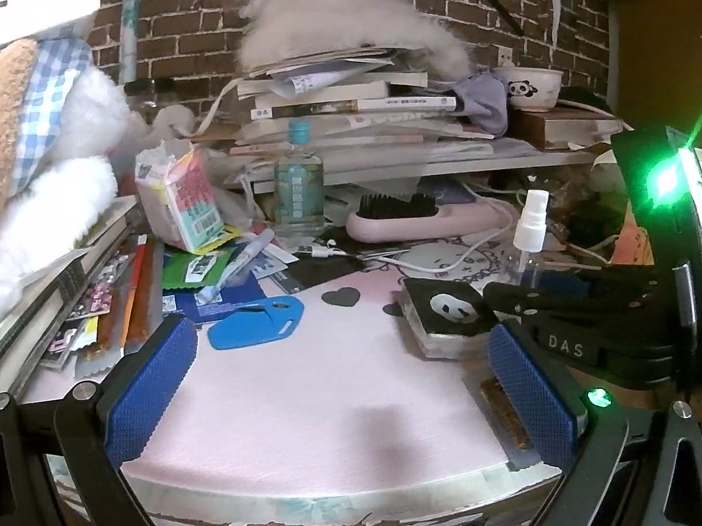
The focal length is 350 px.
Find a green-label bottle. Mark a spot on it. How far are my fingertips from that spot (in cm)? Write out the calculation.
Where the fingertips would meet: at (338, 310), depth ≈ 13.1 cm
Green-label bottle: at (300, 184), depth ≈ 34.8 cm
Ahead = object depth − fingertip depth = 34.8 − 13.1 = 21.7 cm
Right of the fingertips ≈ -3.8 cm
Down from the fingertips ≈ -6.9 cm
Straight-line distance = √(ahead² + right² + down²) = √(21.7² + (-3.8)² + (-6.9)²) = 23.1 cm
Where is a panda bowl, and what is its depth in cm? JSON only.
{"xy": [533, 87], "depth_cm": 41.3}
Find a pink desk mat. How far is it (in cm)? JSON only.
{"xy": [317, 401], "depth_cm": 16.5}
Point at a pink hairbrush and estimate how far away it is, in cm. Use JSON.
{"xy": [419, 218], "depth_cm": 34.2}
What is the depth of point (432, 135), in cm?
39.9
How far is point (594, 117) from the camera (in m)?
0.407
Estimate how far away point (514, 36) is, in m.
0.660
